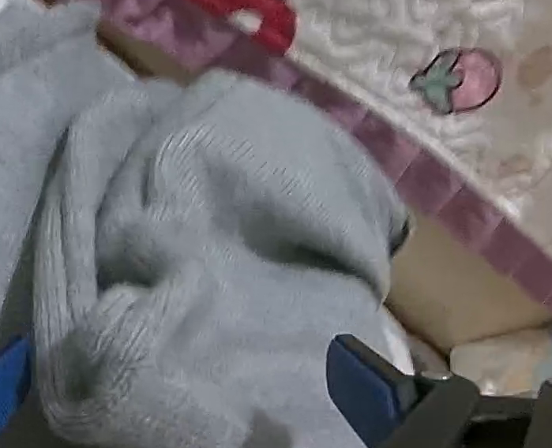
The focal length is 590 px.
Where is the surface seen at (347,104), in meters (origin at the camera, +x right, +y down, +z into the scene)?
(0.058, -0.094, 0.458)

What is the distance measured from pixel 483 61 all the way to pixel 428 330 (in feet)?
1.071

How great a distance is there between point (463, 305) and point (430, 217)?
15.4 cm

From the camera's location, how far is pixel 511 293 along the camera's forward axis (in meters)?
0.615

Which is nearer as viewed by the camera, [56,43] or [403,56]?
[56,43]

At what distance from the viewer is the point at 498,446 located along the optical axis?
0.095m

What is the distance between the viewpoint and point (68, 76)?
26.8 cm

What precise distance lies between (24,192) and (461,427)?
0.187 m

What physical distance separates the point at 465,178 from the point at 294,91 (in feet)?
0.584

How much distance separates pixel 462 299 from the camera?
24.39 inches

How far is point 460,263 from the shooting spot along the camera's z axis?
578 millimetres

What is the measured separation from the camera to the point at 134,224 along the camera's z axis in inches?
7.41

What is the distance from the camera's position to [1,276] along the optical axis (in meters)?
0.196

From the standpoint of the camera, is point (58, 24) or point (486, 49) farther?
point (486, 49)

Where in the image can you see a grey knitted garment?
(206, 233)

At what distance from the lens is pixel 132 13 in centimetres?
39.4

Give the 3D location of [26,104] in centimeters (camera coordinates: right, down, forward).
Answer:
(-10.7, -5.2, 23.4)

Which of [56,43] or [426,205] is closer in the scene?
[56,43]
